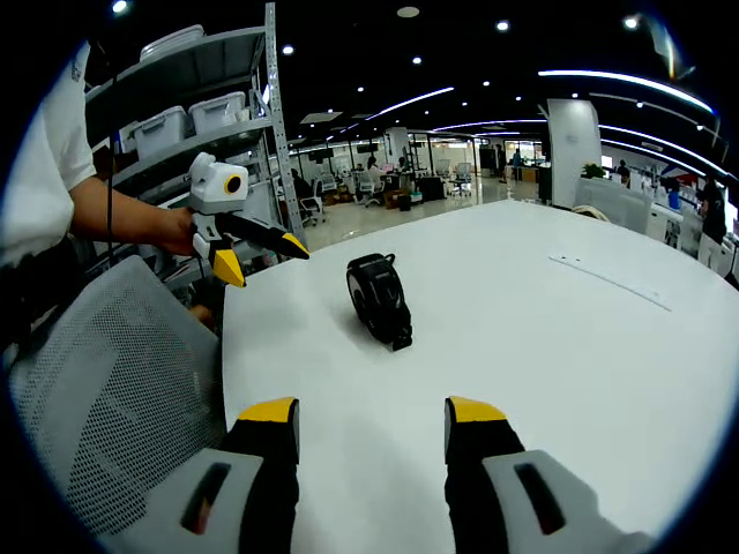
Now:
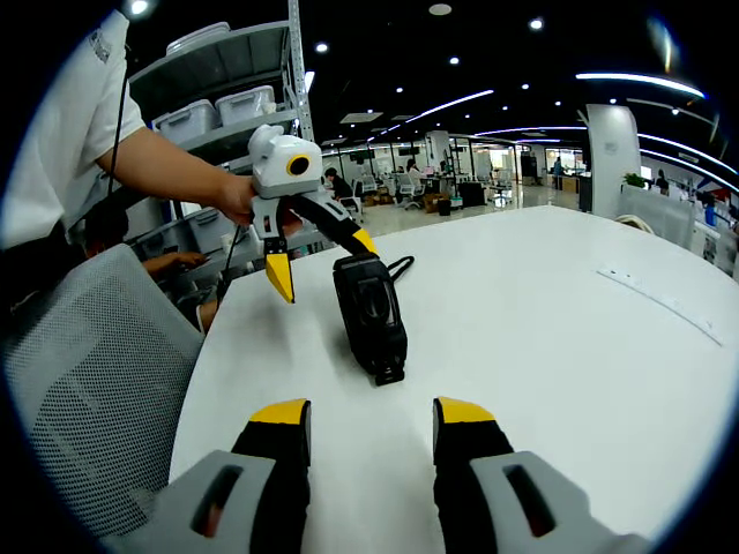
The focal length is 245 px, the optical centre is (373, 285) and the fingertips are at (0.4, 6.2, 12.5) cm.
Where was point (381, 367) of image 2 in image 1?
[395, 337]
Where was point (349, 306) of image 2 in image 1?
[369, 294]
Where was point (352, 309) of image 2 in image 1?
[373, 296]
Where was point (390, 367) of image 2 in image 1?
[402, 336]
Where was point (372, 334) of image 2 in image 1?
[388, 313]
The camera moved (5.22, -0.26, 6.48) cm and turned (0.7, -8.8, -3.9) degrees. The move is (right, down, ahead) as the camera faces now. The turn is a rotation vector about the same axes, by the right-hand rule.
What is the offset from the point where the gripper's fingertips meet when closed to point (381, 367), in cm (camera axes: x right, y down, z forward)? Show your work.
Match in image 1: (395, 337)
Lens distortion: small
With the camera's turn undone = (395, 337) rotated by (-0.7, 8.8, 3.9) degrees = (430, 344)
Parallax in x = 430 - 381 = 49 px
Pixels from centre = 430 - 373 = 57 px
Depth = (focal length * move right - pixels from centre * move ahead) / parallax = (245 * 5.22 - 57 * 6.48) / 49 = (1278.9 - 369.36) / 49 = 909.54 / 49 = 18.6 cm
Right of the camera ≈ 0.7 cm
Down from the camera ≈ 6.5 cm
From the fingertips = (right, down, depth) - fingertips = (0.7, 6.5, 18.6) - (0.4, 6.2, 12.5) = (0.3, 0.3, 6.1) cm
Between the fingers? no
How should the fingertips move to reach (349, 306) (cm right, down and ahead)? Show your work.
Match in image 1: (369, 294)
Lens distortion: small
With the camera's turn undone = (369, 294) rotated by (-0.7, 8.8, 3.9) degrees = (406, 298)
Parallax in x = 406 - 349 = 57 px
Pixels from centre = 406 - 373 = 33 px
Depth = (focal length * move right - pixels from centre * move ahead) / parallax = (245 * 5.22 - 33 * 6.48) / 57 = (1278.9 - 213.84) / 57 = 1065.06 / 57 = 18.7 cm
Right of the camera = (x - centre x) * depth / focal length = (349 - 373) * 18.7 / 245 = -1.8 cm
Down from the camera = (y - centre y) * depth / focal length = (306 - 285) * 18.7 / 245 = 1.6 cm
From the fingertips = (right, down, depth) - fingertips = (-1.8, 1.6, 18.7) - (0.4, 6.2, 12.5) = (-2.2, -4.6, 6.2) cm
Between the fingers? no
